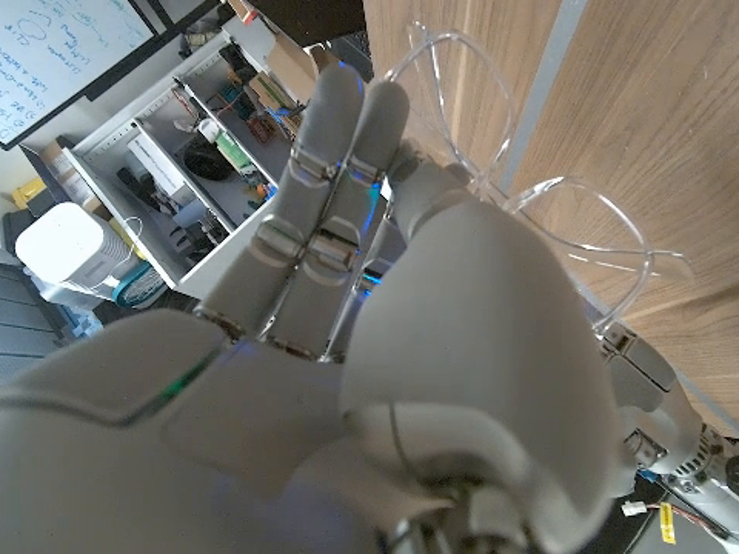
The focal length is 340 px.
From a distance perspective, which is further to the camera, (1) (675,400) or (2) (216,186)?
(2) (216,186)

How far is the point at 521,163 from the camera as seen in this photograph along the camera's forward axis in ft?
1.361

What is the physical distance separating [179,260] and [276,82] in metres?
0.973

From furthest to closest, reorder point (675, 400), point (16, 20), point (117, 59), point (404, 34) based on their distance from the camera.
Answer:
1. point (117, 59)
2. point (16, 20)
3. point (404, 34)
4. point (675, 400)

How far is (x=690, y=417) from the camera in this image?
24.8 cm

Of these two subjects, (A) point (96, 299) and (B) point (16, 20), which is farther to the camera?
(A) point (96, 299)

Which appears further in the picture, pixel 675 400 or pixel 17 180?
pixel 17 180

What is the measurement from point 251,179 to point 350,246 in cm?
212.1

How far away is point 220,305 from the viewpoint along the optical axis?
9.5cm

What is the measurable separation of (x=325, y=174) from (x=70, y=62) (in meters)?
2.255

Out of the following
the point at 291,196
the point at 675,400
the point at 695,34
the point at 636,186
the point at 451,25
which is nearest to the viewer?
the point at 291,196

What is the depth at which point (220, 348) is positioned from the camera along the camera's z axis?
77 millimetres

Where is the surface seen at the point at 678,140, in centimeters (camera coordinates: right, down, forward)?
(24.6, -10.0, 24.7)

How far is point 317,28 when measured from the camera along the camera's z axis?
56.7cm

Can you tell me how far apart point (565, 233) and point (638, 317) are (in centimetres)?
14.6

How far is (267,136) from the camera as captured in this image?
2.143 m

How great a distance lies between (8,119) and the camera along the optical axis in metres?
1.736

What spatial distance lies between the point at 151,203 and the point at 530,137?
220.1cm

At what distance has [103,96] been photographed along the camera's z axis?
6.655ft

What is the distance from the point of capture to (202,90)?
7.015 ft

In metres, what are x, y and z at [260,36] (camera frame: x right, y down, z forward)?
(-0.545, -1.145, 1.864)

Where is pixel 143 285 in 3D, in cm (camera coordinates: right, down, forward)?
(-122.8, 4.7, 204.2)

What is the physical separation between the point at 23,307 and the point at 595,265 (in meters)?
2.923
